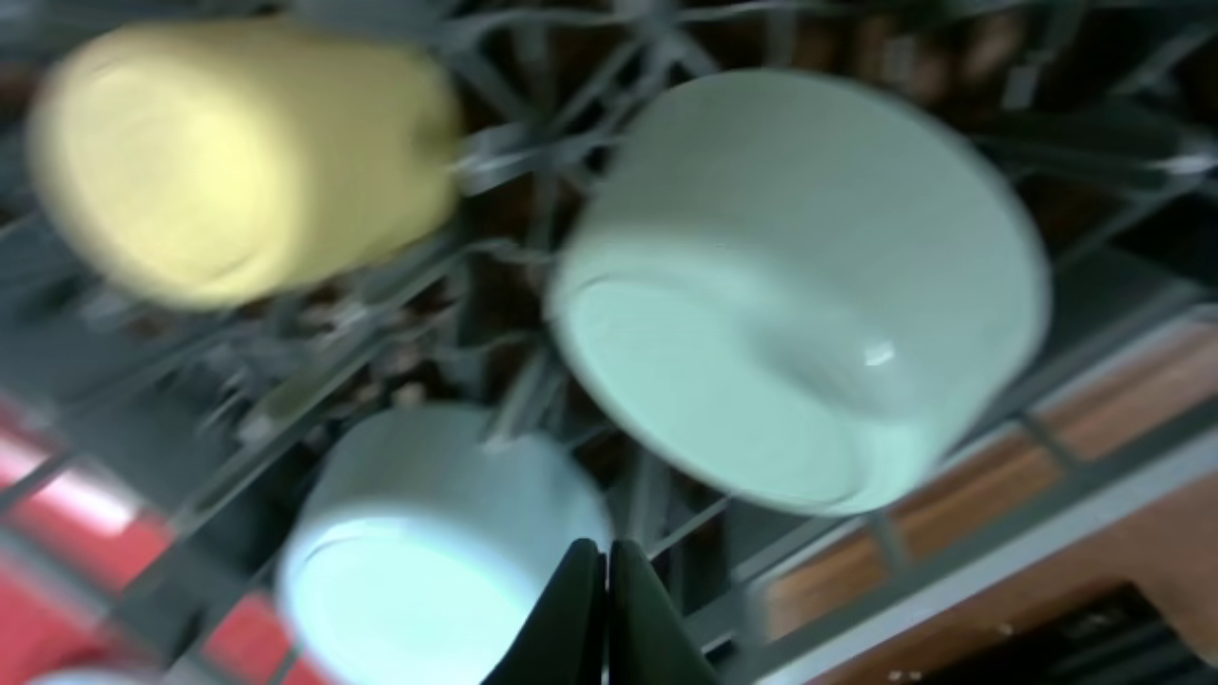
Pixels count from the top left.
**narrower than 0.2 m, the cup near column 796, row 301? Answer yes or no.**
Yes.

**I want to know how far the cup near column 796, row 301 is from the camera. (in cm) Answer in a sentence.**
The depth of the cup near column 796, row 301 is 11.8 cm.

